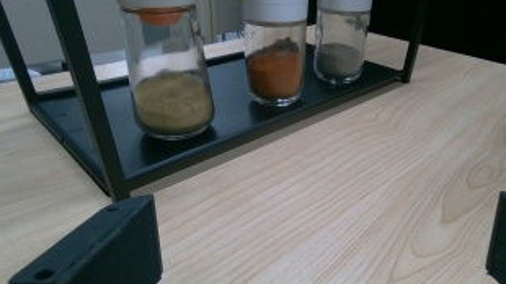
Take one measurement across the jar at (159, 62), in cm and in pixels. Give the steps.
True span ≈ 6.0 cm
Edge pixels: (128, 68), (203, 56)
Span in pixels = √((203 - 128)² + (68 - 56)²) = 76 px
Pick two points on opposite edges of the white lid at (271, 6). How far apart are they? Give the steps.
True span ≈ 6.0 cm
Edge pixels: (244, 6), (306, 6)
Span in pixels = 306 - 244 = 62 px
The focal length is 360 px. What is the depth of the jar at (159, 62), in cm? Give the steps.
Depth = focal length · true span / span in pixels = 360 · 6.0 / 76 = 28.4 cm
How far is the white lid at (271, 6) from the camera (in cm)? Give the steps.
Depth = focal length · true span / span in pixels = 360 · 6.0 / 62 = 34.8 cm
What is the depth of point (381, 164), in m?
0.324
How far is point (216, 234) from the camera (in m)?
0.239
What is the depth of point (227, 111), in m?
0.374
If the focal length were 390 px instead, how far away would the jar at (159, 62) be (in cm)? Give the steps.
Depth = focal length · true span / span in pixels = 390 · 6.0 / 76 = 30.8 cm
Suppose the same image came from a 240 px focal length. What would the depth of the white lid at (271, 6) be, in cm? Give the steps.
Depth = focal length · true span / span in pixels = 240 · 6.0 / 62 = 23.2 cm
